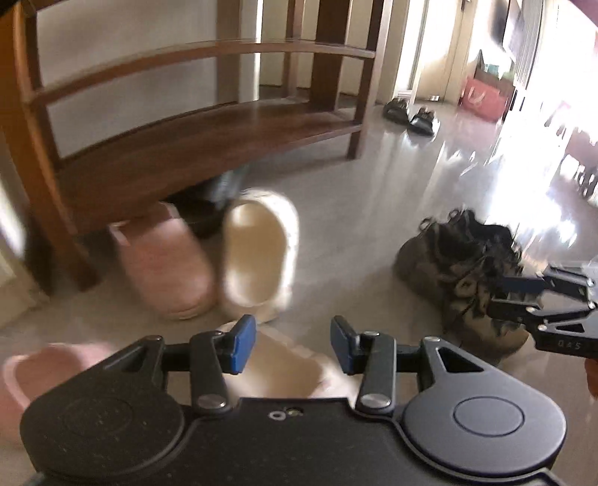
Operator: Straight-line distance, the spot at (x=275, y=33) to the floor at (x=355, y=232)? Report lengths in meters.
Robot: Best guess: 1.075 meters.
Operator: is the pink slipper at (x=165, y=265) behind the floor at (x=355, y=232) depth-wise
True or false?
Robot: false
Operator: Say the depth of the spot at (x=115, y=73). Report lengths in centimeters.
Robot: Roughly 21.6 centimeters from the viewpoint.
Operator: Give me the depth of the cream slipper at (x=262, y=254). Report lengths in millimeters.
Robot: It's about 370 millimeters away.
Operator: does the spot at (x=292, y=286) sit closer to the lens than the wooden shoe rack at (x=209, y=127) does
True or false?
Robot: true
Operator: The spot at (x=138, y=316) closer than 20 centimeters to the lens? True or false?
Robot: false
